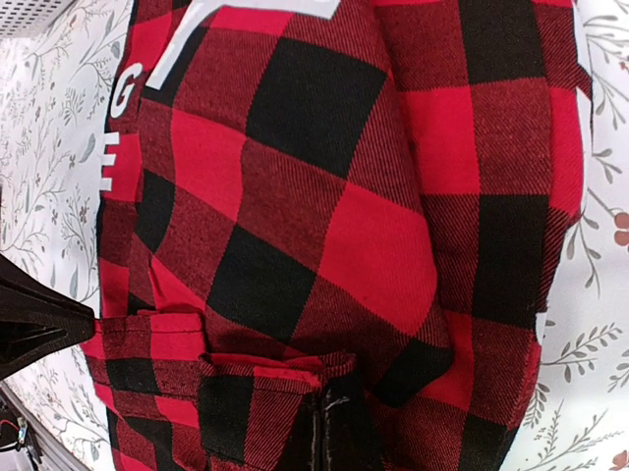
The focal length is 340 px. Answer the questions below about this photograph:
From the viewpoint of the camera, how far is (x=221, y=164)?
0.390 ft

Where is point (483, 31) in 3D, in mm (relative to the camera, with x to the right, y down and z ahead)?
(58, -70, 92)

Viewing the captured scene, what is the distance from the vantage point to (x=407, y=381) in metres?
0.108

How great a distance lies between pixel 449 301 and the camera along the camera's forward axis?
10.1 cm

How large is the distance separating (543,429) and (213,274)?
15.1 centimetres

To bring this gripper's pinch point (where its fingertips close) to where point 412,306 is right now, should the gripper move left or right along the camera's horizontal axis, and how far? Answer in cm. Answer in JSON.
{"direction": "right", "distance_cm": 2.8}

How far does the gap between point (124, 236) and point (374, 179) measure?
143mm

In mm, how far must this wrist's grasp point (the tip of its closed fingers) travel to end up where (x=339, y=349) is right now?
26

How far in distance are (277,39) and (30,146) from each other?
33.2cm

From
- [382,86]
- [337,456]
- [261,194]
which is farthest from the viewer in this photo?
[261,194]

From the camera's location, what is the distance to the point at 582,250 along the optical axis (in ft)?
0.312

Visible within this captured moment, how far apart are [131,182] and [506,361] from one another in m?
0.189

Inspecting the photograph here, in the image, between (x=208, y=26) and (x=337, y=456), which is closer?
(x=337, y=456)

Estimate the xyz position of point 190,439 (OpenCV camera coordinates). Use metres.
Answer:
(-0.066, 0.107, 0.143)

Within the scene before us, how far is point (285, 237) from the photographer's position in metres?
0.113

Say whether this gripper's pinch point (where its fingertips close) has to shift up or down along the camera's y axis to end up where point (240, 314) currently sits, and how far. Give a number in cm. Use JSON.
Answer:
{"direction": "up", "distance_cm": 2.0}

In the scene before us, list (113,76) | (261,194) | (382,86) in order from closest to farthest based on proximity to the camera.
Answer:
1. (382,86)
2. (261,194)
3. (113,76)

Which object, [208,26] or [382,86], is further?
[208,26]

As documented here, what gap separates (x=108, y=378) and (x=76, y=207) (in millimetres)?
134

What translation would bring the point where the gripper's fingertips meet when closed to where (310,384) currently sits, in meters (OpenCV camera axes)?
(-0.003, -0.004, 0.008)

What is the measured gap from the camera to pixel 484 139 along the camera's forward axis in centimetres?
9.2

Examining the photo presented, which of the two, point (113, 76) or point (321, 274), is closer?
point (321, 274)

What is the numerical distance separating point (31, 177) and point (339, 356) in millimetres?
345

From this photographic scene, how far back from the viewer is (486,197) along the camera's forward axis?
9.3 cm

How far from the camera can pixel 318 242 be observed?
0.106 meters

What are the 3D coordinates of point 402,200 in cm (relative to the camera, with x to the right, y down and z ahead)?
(2.5, -0.9, 9.4)

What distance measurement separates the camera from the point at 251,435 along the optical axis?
0.348ft
